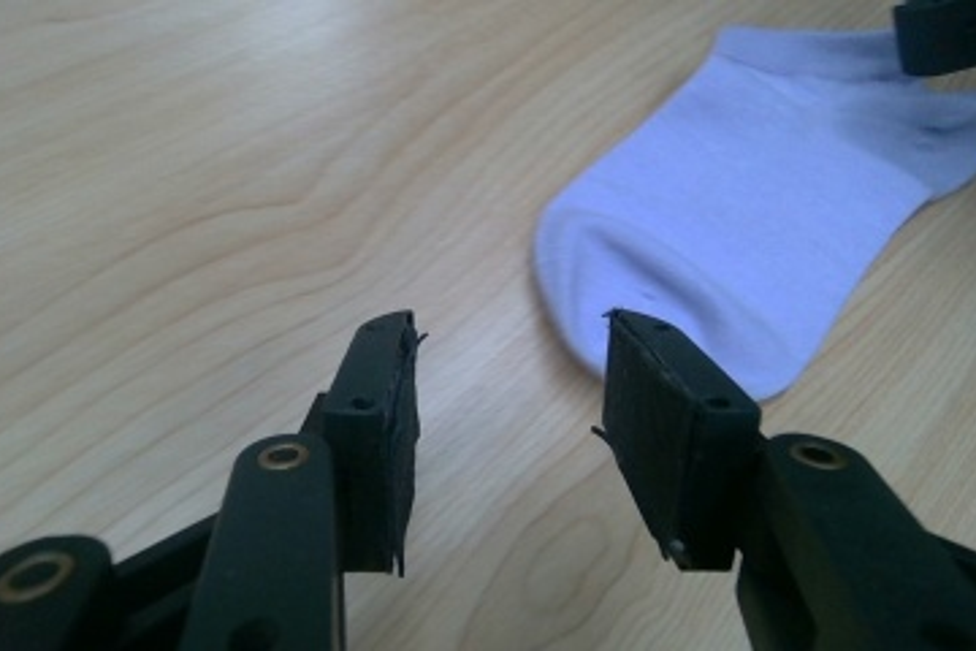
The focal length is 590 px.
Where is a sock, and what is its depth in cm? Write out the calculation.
Position in the image: (719, 229)
Endpoints: (658, 112), (854, 284)
Size in the image = √((854 - 658)² + (284 - 112)²) = 261 px
Physical size ≈ 8.1 cm
Distance = focal length · physical size / size in the image = 590 · 8.1 / 261 = 18.3 cm
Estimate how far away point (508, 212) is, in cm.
17.4
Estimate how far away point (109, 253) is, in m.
0.156
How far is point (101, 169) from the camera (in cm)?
16.7
